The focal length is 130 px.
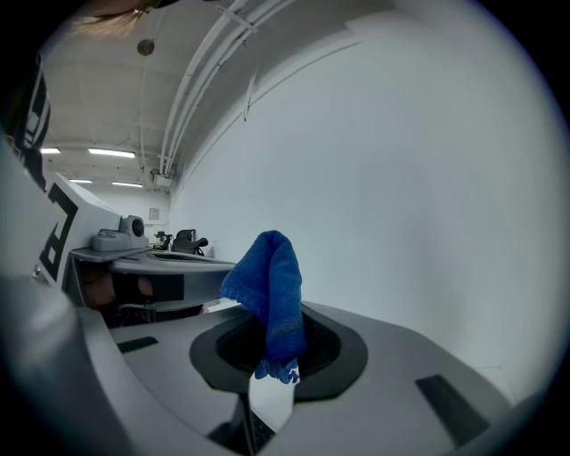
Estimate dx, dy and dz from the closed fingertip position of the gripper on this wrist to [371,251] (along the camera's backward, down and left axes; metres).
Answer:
(-0.235, 0.006, -0.262)

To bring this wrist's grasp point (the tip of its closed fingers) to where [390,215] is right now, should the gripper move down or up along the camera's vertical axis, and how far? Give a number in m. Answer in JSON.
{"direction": "up", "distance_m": 0.094}

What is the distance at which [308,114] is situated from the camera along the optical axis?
0.493 m

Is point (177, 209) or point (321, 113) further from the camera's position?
point (177, 209)

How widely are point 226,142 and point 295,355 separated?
139.0 cm

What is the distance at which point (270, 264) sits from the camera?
10.3 cm

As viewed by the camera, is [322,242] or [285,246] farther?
[322,242]

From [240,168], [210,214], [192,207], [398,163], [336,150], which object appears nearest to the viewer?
[398,163]

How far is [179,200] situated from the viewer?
2.527m

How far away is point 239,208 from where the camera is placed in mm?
814

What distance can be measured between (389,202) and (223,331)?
0.436m

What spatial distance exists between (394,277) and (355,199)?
250mm

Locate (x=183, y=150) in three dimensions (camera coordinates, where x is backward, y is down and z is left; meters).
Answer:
(-2.650, -2.048, 2.489)

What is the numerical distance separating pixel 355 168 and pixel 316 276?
385 millimetres

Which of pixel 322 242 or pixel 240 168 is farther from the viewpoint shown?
pixel 240 168

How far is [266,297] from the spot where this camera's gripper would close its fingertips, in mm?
17

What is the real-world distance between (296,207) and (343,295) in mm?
360

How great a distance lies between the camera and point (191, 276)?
0.084 metres

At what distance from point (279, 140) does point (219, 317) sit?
742 millimetres

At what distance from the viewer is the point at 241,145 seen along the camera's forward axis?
0.848 m

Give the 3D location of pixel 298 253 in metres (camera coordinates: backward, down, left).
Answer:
(-0.510, 0.086, -0.063)

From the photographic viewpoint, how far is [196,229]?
1.468 metres

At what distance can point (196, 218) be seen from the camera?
1479 millimetres

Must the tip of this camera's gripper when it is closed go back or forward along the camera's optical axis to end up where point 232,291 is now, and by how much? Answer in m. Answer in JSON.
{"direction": "back", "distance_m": 0.022}

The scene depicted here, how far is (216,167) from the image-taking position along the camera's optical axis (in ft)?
3.692

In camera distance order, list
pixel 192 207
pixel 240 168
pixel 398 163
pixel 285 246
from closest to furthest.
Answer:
pixel 285 246, pixel 398 163, pixel 240 168, pixel 192 207

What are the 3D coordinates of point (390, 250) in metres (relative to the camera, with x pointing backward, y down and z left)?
(-0.307, 0.054, -0.294)
